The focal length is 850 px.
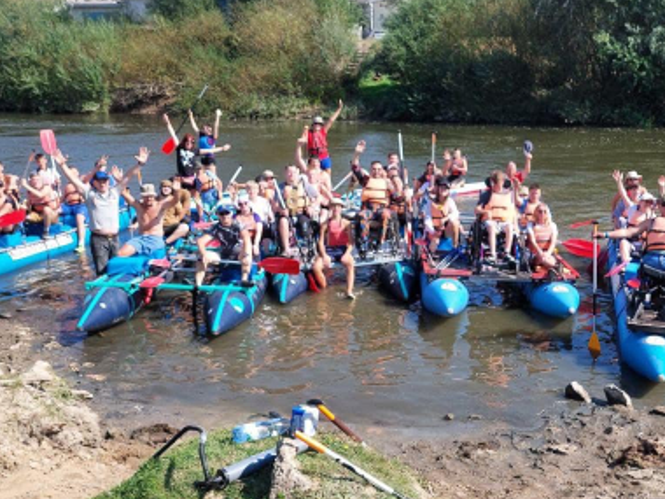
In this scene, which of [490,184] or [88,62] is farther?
[88,62]

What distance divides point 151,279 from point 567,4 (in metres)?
24.7

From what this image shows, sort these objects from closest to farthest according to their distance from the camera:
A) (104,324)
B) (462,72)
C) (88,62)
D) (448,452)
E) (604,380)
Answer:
(448,452) < (604,380) < (104,324) < (462,72) < (88,62)

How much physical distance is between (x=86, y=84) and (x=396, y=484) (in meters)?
38.5

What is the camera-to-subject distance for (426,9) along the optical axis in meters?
36.1

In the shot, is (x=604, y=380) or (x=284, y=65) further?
(x=284, y=65)

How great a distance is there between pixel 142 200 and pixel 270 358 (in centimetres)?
315

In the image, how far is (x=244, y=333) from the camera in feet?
33.4

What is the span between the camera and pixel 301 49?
3854 centimetres

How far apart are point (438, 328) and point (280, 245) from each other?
268 cm

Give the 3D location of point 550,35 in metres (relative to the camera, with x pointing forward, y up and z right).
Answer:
(31.93, 8.20, 8.35)

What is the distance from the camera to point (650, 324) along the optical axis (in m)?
8.21

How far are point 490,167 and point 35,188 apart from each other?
1280cm

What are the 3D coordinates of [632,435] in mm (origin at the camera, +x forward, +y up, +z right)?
(6976, -1569, 2530)

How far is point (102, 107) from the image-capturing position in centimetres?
4107

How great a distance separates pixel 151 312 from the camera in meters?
11.1

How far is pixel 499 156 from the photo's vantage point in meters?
25.1

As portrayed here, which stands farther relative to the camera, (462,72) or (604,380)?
(462,72)

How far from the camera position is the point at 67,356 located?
378 inches

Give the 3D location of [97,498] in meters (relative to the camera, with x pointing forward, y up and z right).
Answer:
(5.25, -1.48, -1.39)

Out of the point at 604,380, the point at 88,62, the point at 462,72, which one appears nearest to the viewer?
the point at 604,380

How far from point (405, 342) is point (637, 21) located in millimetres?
23813

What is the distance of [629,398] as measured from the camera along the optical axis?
7739 millimetres
